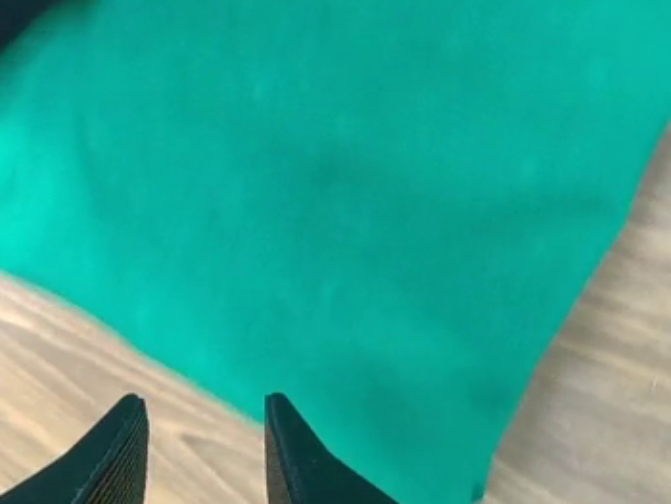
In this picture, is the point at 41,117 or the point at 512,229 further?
the point at 41,117

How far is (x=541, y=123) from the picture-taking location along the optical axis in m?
0.175

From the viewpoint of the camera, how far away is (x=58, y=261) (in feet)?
0.845

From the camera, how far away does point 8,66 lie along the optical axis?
0.801 ft

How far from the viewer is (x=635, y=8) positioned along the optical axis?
16.3 cm

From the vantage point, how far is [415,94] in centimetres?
18.8

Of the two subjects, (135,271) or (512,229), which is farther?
(135,271)

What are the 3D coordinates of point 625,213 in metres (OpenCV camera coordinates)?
(0.061, -0.008, 0.171)

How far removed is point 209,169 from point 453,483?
0.110 m

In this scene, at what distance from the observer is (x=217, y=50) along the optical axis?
0.210 metres

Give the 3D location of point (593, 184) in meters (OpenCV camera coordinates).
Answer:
(0.054, -0.014, 0.172)

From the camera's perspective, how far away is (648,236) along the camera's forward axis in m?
0.174

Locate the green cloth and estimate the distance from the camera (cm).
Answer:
(380,96), 19.2 cm

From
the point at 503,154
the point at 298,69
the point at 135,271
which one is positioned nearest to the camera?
the point at 503,154

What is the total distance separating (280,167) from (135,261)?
64mm

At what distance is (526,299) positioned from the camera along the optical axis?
0.604 ft

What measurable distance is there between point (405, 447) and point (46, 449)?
0.159 meters

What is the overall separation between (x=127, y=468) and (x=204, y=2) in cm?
13.7
